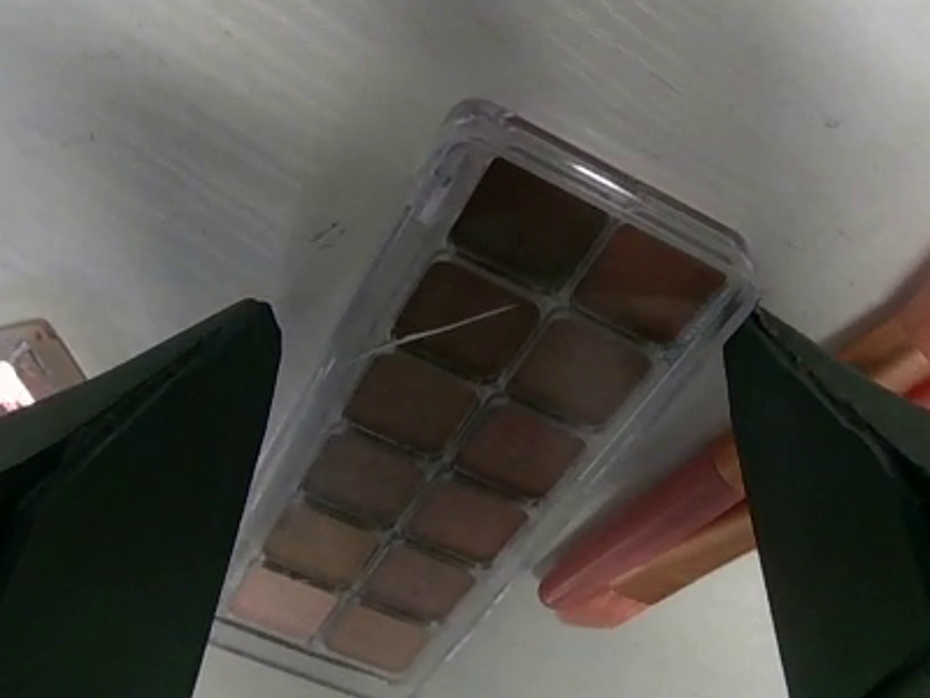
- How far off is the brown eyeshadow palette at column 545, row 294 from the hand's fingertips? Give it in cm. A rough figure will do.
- About 1 cm from the brown eyeshadow palette at column 545, row 294.
